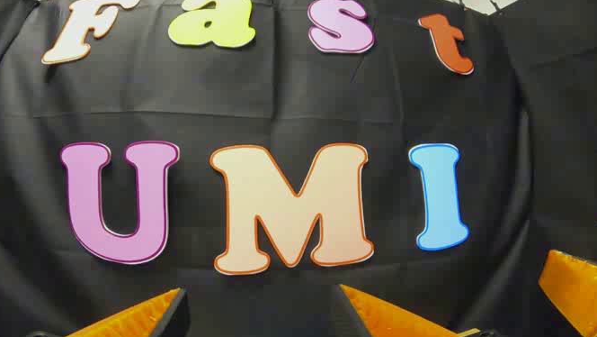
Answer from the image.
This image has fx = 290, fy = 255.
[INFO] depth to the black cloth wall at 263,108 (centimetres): 60.4
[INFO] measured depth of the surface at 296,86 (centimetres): 62.9
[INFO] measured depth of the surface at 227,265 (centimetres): 53.0
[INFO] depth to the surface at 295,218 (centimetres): 55.9
